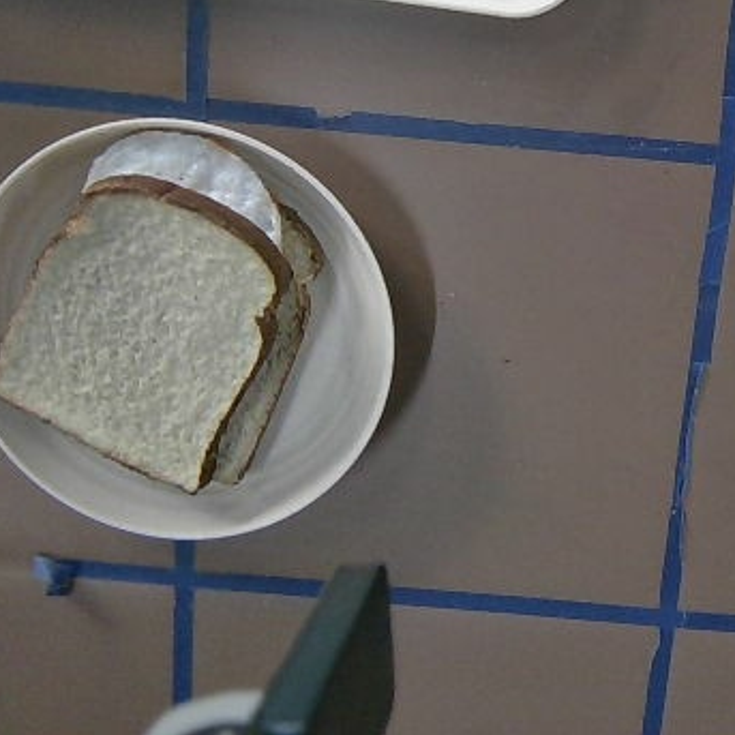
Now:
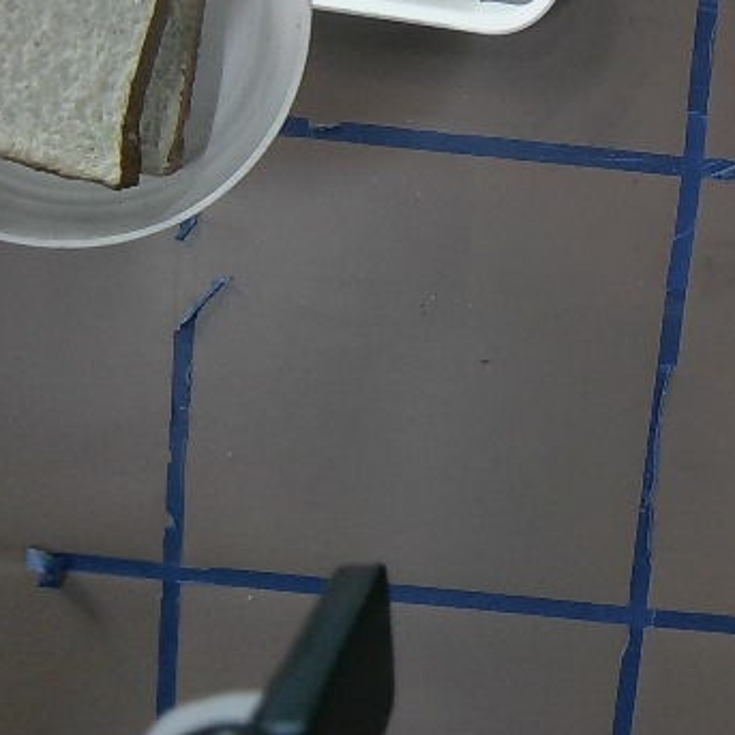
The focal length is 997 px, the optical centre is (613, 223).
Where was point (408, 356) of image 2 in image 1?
[428, 357]
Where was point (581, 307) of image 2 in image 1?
[610, 304]
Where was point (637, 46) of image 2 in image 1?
[668, 26]
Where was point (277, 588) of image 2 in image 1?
[296, 593]
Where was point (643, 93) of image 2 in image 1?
[675, 77]
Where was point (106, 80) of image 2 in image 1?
moved
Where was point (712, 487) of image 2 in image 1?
out of view
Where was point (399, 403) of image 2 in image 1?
[419, 406]
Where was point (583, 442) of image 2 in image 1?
[613, 443]
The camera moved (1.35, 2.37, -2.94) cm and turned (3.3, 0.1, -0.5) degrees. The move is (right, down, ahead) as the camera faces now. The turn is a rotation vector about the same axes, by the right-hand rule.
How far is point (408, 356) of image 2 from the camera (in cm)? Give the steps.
Match in image 1: (428, 357)
Lens distortion: small
Without the rotation = (428, 357) rotated by (-3.3, -0.1, 0.5) degrees = (423, 414)
Parallax in y = 414 - 356 = 58 px
Pixels from centre = 414 - 223 = 191 px
Depth = (focal length * move down - pixels from centre * move ahead) / parallax = (997 * 2.37 - 191 * (-2.94)) / 58 = (2362.89 - (-561.54)) / 58 = 2924.43 / 58 = 50.4 cm
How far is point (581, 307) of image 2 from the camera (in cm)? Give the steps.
Match in image 1: (610, 304)
Lens distortion: small
Without the rotation = (610, 304) rotated by (-3.3, -0.1, 0.5) degrees = (607, 362)
Parallax in y = 362 - 307 = 55 px
Pixels from centre = 362 - 223 = 139 px
Depth = (focal length * move down - pixels from centre * move ahead) / parallax = (997 * 2.37 - 139 * (-2.94)) / 55 = (2362.89 - (-408.66)) / 55 = 2771.55 / 55 = 50.4 cm
